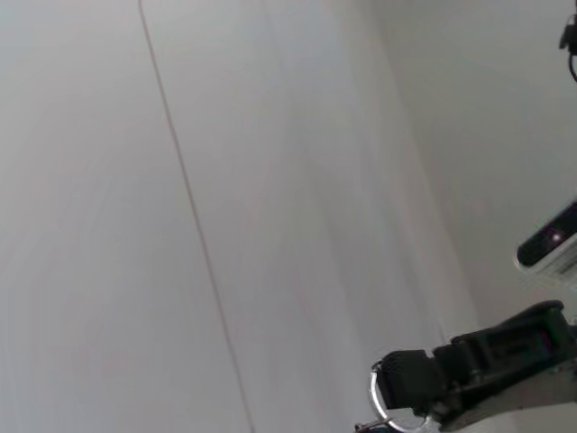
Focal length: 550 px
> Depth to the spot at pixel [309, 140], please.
About 0.96m.
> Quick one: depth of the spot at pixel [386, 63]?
About 1.58m.
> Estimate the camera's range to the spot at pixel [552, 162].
About 1.42m.
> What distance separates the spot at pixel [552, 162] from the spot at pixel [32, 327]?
About 1.35m.
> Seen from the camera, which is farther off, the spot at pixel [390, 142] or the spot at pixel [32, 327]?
The spot at pixel [390, 142].
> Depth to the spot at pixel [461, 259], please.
About 1.52m.
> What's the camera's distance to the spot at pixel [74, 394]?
About 0.44m.
